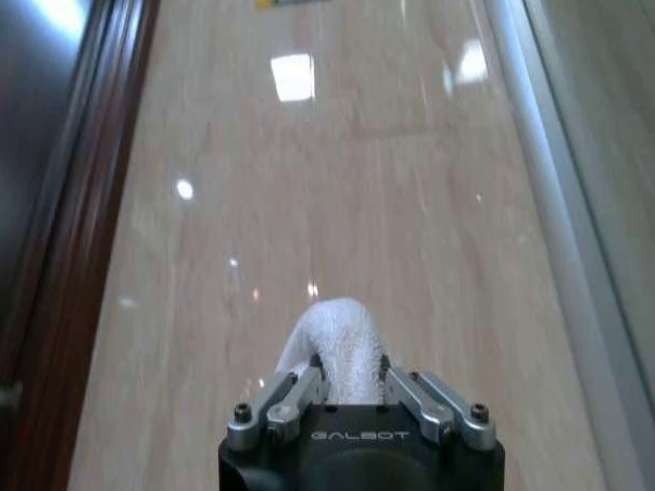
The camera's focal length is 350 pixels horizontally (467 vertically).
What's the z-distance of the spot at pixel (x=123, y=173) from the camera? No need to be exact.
About 43cm
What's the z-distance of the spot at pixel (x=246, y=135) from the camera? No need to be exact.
About 45cm
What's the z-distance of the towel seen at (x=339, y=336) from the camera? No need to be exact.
About 19cm
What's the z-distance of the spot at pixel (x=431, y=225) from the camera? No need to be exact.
About 38cm
